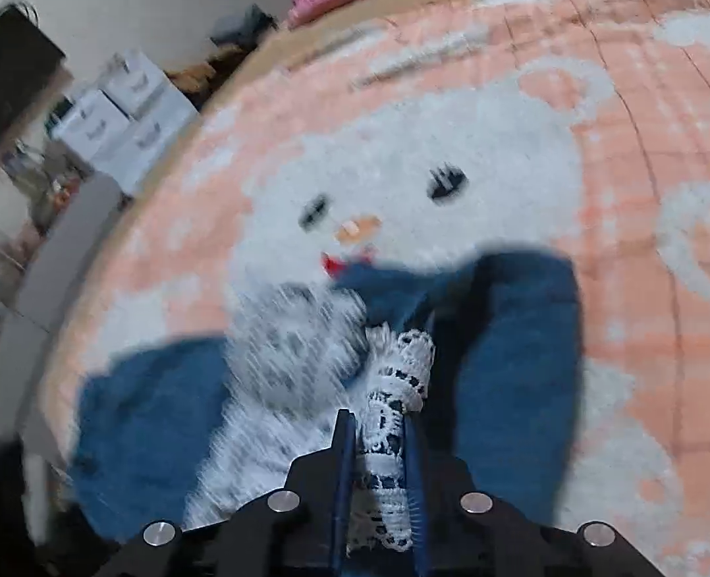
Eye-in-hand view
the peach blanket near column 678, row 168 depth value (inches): 6
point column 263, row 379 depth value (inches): 8
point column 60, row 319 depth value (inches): 44
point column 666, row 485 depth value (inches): 4
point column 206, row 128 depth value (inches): 28
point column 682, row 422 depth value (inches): 4
